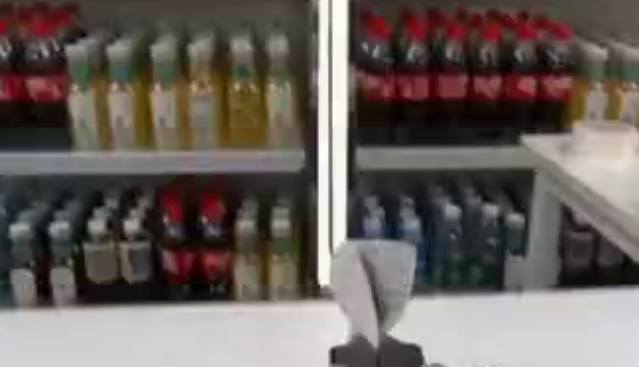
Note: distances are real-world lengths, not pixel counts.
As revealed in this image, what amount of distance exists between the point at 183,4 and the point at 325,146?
57.1 centimetres

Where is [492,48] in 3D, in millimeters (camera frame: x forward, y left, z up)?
(1244, -333, 259)

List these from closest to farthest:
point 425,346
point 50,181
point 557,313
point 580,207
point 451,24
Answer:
point 425,346
point 557,313
point 580,207
point 451,24
point 50,181

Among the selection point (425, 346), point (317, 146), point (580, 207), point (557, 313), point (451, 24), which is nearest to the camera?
point (425, 346)

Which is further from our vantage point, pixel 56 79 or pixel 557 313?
pixel 56 79

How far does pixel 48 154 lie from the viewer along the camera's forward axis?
1223mm

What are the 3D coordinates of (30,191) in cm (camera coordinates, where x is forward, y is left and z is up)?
(146.9, 63.3, -1.9)

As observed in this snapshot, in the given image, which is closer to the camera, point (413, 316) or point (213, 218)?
point (413, 316)

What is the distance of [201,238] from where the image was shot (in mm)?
1308

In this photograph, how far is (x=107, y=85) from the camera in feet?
4.059

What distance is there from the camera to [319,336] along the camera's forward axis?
47.2 cm

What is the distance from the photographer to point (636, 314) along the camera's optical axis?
0.501m

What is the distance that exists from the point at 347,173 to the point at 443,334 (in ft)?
2.334

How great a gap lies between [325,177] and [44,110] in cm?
53.6

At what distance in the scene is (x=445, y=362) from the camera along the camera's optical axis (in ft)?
1.447

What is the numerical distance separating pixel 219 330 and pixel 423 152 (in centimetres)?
82.6

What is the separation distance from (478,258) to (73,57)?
2.846 feet

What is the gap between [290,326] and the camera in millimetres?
485

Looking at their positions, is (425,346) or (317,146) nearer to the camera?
(425,346)

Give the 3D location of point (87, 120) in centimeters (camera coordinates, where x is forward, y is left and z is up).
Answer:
(123.3, 42.5, 11.4)

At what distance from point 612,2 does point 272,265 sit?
1026 mm

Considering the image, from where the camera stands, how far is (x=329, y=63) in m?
1.093

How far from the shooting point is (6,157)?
47.73 inches
